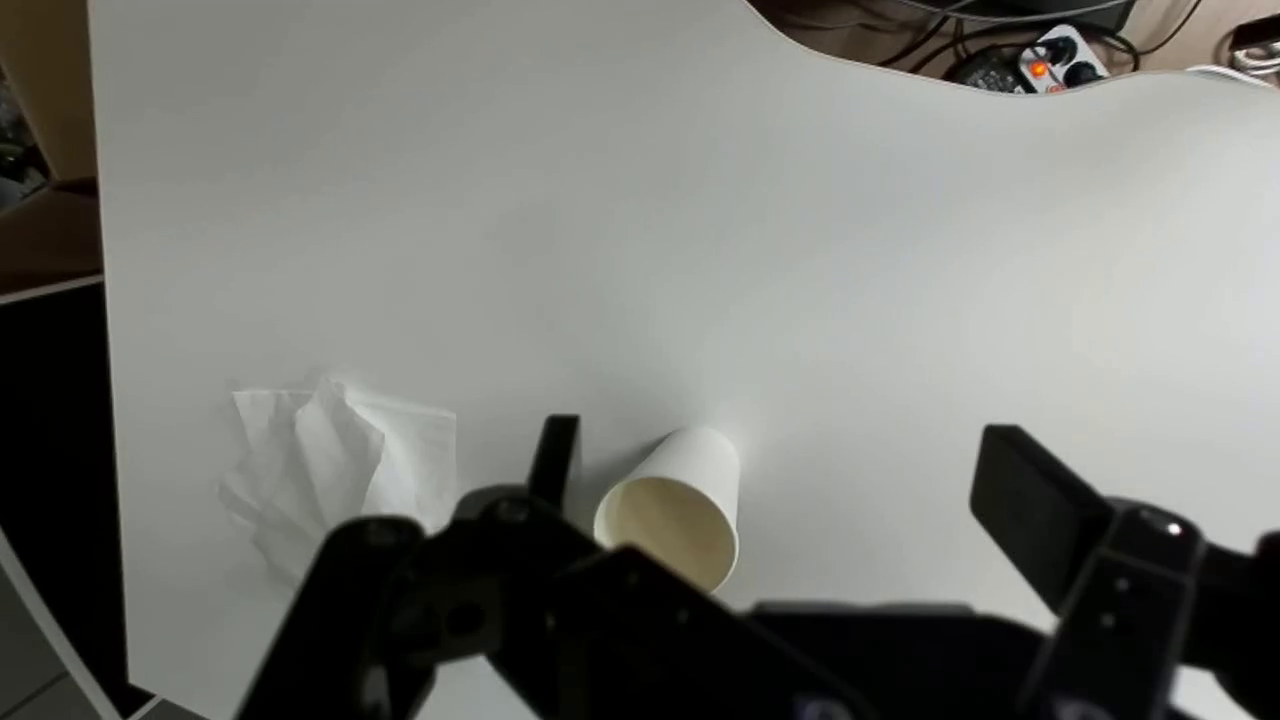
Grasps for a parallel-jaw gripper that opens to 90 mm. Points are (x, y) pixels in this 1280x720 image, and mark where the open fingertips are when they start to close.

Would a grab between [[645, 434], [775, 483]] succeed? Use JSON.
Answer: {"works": false, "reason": "slips"}

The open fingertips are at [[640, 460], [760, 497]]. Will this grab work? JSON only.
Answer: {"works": true}

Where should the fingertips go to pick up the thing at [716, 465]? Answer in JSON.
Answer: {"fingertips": [[641, 451], [757, 512]]}

